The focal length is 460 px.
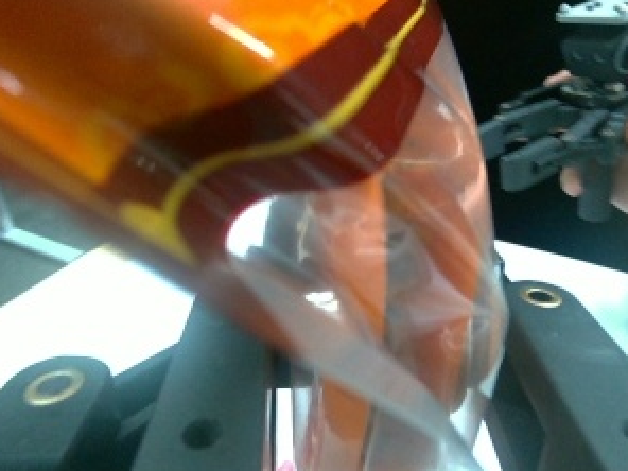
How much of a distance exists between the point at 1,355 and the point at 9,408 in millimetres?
412

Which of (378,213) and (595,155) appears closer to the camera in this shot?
(378,213)

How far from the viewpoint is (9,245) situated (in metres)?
1.710

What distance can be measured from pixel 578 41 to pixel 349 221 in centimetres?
34.6

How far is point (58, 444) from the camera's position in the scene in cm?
5.3

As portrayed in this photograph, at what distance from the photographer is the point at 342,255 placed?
2.64 inches

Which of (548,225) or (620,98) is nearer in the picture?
(620,98)

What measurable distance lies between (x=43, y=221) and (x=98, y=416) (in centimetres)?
204.6

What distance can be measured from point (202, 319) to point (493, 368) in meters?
0.046

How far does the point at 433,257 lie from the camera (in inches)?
2.67

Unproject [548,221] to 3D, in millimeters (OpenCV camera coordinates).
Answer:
(322, -19, 617)

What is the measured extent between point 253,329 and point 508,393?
42mm

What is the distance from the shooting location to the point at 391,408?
0.230 ft

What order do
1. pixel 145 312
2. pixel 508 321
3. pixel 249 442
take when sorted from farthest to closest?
pixel 145 312 → pixel 508 321 → pixel 249 442

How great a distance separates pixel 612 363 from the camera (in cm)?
6.1

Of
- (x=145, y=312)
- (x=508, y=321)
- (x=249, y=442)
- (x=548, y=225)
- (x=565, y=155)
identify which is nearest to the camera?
(x=249, y=442)

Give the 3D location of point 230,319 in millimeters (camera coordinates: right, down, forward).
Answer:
(-13, 13, 71)

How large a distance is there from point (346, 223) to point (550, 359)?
34mm

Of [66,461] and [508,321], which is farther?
[508,321]

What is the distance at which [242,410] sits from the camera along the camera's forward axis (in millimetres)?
56

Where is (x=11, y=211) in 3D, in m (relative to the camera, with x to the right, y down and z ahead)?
(-1.214, -0.098, 1.892)

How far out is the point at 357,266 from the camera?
0.220ft

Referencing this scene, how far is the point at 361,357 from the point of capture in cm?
6.8
